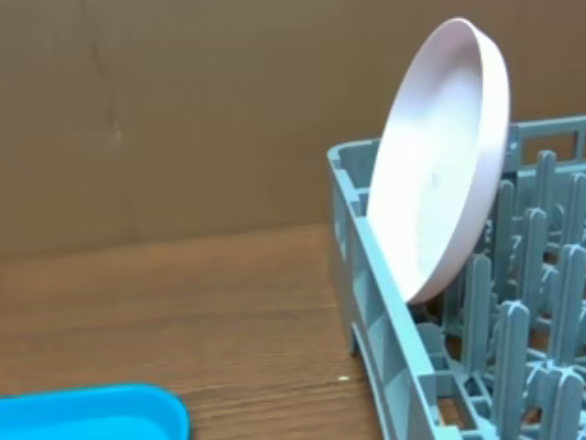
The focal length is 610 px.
The camera sees the surface at (293, 243) at a depth of 59.5 centimetres.
The surface at (320, 241) lies at roughly 59.5 centimetres from the camera.
For the surface at (27, 277) versus the surface at (498, 226), closer to the camera is the surface at (498, 226).
Looking through the camera, the surface at (331, 126) is about 59.9 centimetres away.
As for the surface at (2, 198) and the surface at (243, 298), the farther away is the surface at (2, 198).
The actual distance between the surface at (293, 243) and the surface at (2, 198) is close to 30.1 centimetres.
